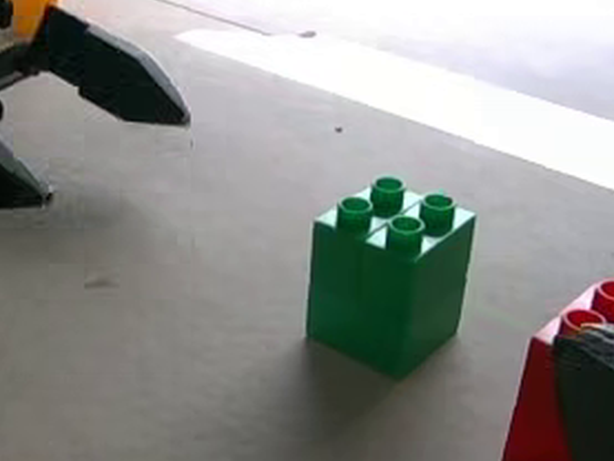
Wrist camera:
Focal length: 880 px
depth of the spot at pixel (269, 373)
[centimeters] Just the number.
24
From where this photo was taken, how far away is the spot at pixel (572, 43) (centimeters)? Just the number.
48
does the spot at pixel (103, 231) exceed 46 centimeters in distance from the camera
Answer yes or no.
No
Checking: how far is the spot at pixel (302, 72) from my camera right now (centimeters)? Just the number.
43
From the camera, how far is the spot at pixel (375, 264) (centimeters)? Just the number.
23
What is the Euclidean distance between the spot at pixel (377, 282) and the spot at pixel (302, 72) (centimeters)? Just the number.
22
